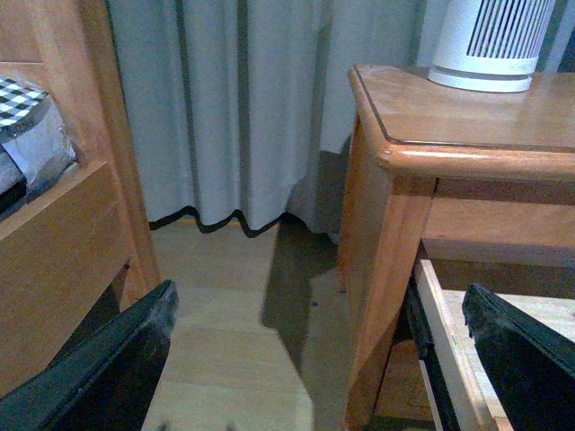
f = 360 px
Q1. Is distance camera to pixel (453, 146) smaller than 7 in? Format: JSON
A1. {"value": false}

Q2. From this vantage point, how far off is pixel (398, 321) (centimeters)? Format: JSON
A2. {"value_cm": 38.3}

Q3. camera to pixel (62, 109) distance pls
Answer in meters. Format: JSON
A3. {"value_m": 0.431}

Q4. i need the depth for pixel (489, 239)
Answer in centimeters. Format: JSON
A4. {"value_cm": 32.6}

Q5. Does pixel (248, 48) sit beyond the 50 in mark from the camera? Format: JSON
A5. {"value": false}

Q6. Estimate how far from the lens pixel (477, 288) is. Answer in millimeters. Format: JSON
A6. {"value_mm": 96}

